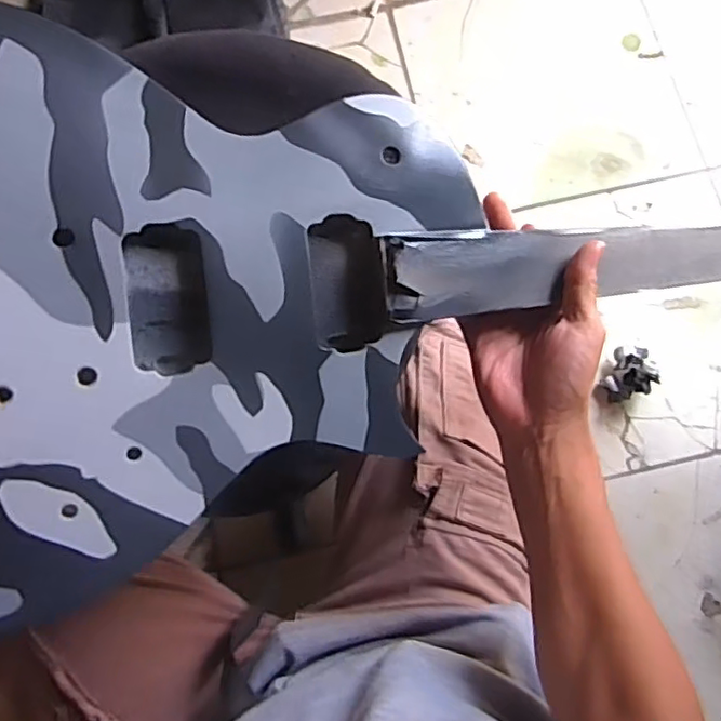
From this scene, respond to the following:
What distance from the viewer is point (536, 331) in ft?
1.509

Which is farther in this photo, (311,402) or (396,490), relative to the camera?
(396,490)

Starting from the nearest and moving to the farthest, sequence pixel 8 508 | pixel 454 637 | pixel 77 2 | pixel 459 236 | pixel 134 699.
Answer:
pixel 8 508, pixel 459 236, pixel 454 637, pixel 134 699, pixel 77 2

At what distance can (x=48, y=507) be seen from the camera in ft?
1.203

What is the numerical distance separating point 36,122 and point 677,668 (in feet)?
1.594

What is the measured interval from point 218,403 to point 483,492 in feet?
0.957

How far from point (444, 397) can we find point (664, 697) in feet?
1.008

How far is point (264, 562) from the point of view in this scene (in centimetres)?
91.0

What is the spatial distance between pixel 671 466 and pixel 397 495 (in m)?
0.451

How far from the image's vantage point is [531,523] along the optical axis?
0.446 meters

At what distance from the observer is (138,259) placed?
0.385 m

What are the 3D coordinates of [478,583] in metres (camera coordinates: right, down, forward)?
(0.101, 0.188, 0.562)

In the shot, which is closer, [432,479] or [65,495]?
[65,495]

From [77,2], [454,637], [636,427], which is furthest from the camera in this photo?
[77,2]

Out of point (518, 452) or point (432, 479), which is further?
point (432, 479)

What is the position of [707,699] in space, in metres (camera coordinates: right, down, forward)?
(0.422, 0.411, 0.789)

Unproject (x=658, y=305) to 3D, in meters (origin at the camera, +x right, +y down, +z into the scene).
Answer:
(0.410, -0.076, 0.877)

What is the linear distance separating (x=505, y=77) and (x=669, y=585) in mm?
767

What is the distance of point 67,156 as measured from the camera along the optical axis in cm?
35.9

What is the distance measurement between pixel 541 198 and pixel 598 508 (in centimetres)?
64.7

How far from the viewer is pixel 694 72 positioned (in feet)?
3.177

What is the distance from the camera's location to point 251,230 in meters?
0.386

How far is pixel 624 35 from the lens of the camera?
99.6 cm
